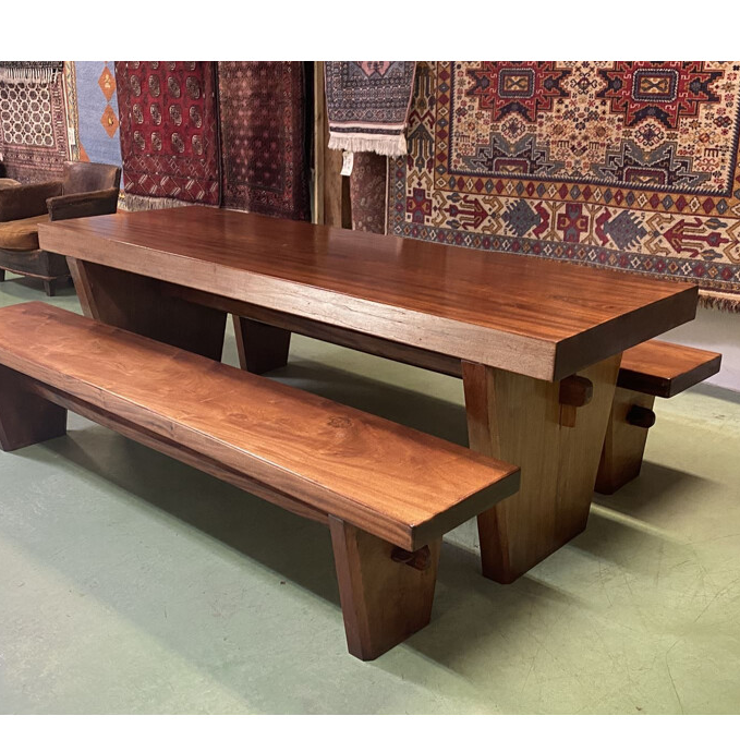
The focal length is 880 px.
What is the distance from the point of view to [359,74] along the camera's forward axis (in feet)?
14.7

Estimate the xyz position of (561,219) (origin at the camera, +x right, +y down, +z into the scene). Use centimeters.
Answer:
(84, -66, 390)

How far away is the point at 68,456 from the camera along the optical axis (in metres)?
2.93

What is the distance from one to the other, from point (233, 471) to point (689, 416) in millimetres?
1975

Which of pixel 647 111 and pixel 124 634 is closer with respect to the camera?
pixel 124 634

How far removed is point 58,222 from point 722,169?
2.52 m

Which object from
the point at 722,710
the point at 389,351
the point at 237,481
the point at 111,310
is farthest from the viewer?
the point at 111,310

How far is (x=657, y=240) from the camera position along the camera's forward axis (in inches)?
143

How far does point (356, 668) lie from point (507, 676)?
323mm

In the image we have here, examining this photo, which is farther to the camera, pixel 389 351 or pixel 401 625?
pixel 389 351

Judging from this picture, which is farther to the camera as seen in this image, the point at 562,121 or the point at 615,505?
the point at 562,121

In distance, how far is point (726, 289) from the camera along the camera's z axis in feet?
11.5

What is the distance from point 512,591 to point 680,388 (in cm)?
81

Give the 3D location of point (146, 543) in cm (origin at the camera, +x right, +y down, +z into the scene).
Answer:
(-61, 47, 240)

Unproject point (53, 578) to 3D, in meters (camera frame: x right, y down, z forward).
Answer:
(-0.80, 0.53, 2.22)

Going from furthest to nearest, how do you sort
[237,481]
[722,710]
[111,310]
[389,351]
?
[111,310], [389,351], [237,481], [722,710]

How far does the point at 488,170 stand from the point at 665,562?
7.45 feet

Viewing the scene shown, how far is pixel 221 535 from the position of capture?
2452 mm

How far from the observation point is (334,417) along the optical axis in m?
2.15

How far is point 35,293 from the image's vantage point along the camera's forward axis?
5037mm

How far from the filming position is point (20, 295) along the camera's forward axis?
4.95m

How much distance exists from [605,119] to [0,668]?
3.03 m

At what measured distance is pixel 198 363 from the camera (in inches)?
101
